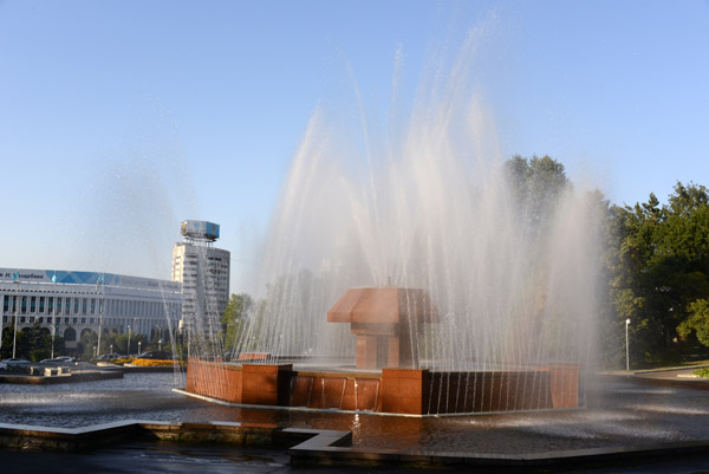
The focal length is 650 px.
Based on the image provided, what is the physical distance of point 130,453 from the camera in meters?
10.5

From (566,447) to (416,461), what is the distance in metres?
3.50

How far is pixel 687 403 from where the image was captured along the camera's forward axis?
67.3 feet

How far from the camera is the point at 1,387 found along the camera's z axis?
23.6 meters

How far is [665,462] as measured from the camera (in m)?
10.3

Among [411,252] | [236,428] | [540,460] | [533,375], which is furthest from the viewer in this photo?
[411,252]

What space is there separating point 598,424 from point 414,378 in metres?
4.25

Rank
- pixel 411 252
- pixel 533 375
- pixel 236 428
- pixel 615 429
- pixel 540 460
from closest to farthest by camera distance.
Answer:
1. pixel 540 460
2. pixel 236 428
3. pixel 615 429
4. pixel 533 375
5. pixel 411 252

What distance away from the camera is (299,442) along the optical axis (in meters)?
11.2

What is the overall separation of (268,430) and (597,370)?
126ft

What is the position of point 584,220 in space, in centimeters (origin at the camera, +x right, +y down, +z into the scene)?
(998, -72, 2828)

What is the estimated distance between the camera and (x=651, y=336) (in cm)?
5088

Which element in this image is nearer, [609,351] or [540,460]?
[540,460]

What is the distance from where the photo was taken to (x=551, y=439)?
492 inches

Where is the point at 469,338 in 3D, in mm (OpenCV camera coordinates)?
(8748, 7716, 49438)

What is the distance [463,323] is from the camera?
51.3 m

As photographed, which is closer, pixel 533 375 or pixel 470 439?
pixel 470 439

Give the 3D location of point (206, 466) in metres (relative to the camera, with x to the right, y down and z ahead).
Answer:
(-2.16, 3.34, 9.48)

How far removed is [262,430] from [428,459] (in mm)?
3179

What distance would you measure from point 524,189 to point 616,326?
15.6 metres

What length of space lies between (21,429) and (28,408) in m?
6.17

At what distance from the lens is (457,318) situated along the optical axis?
49.5 meters

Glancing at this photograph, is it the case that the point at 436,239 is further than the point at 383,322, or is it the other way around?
the point at 436,239
